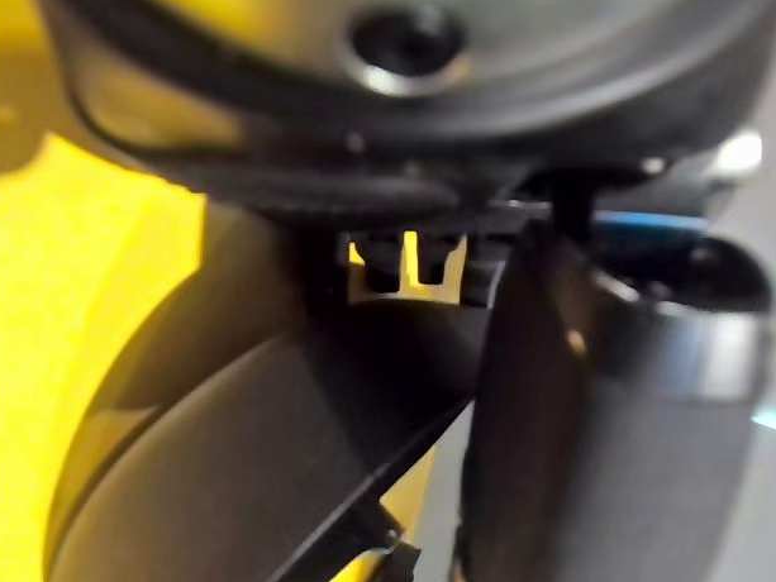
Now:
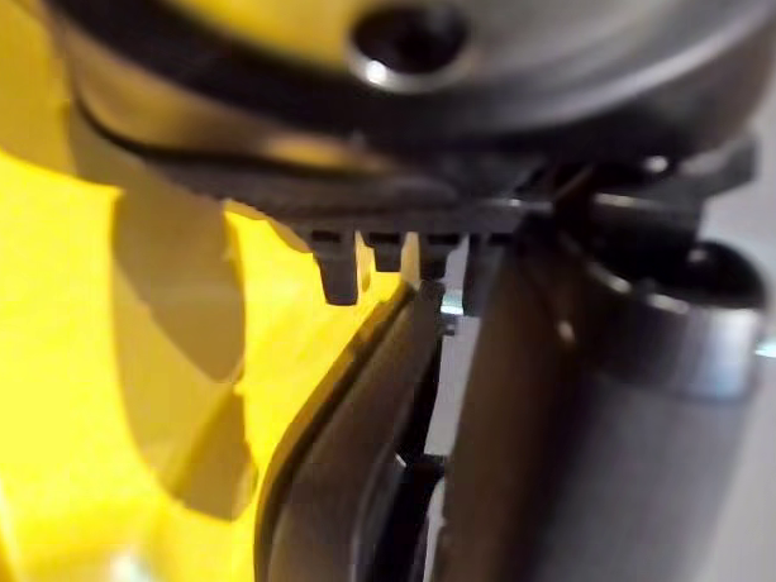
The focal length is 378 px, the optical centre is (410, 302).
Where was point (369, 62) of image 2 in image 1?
moved
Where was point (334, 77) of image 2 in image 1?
moved
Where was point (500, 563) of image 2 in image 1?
on the gripper
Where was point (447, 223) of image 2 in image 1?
on the gripper
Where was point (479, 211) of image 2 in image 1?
on the gripper
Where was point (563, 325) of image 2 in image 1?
on the gripper
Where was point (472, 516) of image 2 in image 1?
on the gripper
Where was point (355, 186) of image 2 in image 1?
on the gripper
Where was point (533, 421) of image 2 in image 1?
on the gripper
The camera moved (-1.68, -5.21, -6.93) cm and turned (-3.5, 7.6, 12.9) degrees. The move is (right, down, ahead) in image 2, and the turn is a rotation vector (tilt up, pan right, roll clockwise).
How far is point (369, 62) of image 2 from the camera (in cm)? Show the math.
Match in image 1: it moved, so can't triangulate
Estimated depth ~ 4.4 cm
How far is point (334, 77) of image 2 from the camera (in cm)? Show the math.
Match in image 1: it moved, so can't triangulate
Estimated depth ~ 4.5 cm
